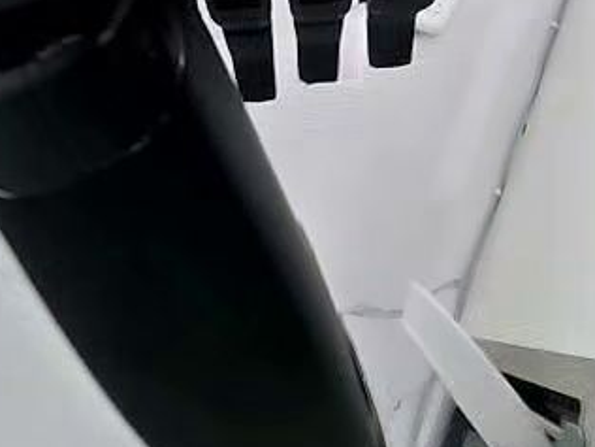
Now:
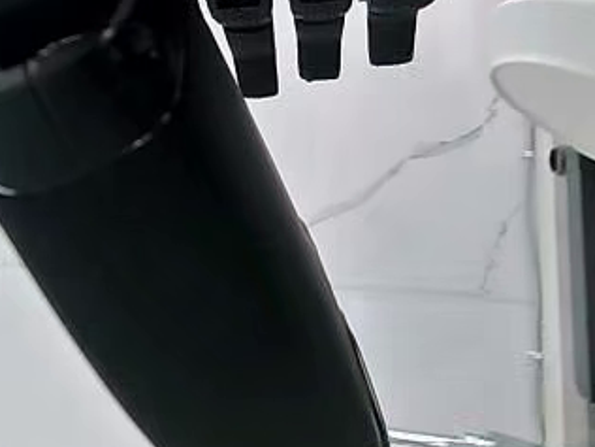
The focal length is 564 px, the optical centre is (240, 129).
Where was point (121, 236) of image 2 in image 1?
on the gripper
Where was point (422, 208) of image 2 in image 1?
out of view
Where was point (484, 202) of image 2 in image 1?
out of view
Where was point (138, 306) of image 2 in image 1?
on the gripper
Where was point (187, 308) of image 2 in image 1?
on the gripper
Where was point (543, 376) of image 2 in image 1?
out of view
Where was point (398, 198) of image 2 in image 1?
hidden
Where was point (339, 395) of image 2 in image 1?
on the gripper
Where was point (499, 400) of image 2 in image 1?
out of view
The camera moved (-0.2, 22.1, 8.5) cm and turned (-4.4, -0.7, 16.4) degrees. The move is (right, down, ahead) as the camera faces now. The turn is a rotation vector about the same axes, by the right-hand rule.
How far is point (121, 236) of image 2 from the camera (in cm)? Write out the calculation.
Match in image 1: it moves with the camera, so can't triangulate
Depth ≈ 6.0 cm
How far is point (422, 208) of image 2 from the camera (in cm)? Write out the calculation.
Match in image 1: out of view, so can't triangulate
Depth ≈ 62.5 cm
